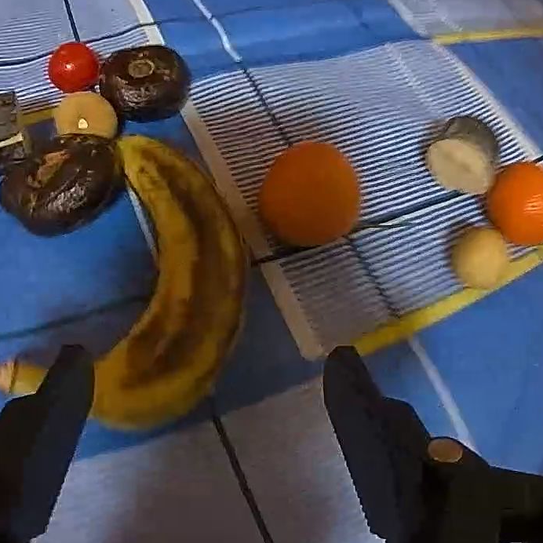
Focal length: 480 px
For this image, determine the depth of the banana. Use m.
0.142
The dark brown round fruit at pixel 143,84: how wide, in m?
0.042
In this picture, how far from the camera is the dark brown round fruit at pixel 143,84, in m?
0.211
